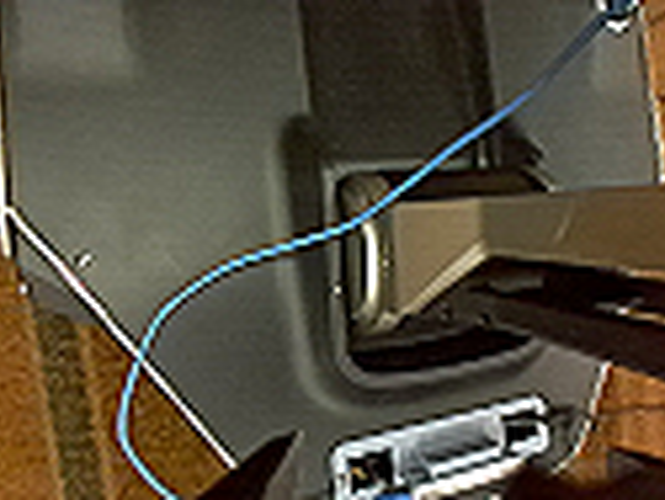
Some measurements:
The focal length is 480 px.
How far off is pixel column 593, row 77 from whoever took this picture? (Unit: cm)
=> approx. 51.3 centimeters
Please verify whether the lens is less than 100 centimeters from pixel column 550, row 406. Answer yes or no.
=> yes
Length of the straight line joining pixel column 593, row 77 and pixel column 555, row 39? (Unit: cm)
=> approx. 6.1 centimeters
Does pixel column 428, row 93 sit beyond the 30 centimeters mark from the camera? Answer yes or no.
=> yes
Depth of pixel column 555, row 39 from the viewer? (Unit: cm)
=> approx. 50.0 centimeters
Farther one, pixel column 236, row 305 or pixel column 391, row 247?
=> pixel column 236, row 305
